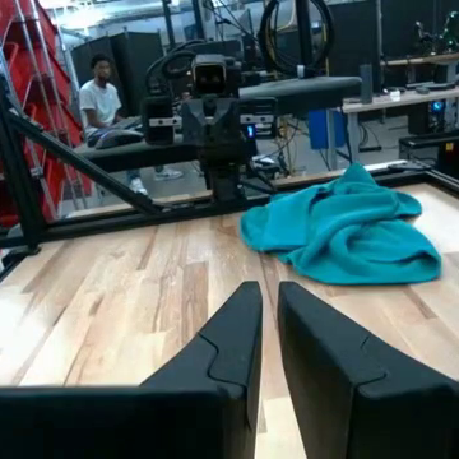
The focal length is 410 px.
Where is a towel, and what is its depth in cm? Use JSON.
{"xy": [346, 230], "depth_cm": 51.6}
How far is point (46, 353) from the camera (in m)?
0.433
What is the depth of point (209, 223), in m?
0.754
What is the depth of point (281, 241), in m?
0.574
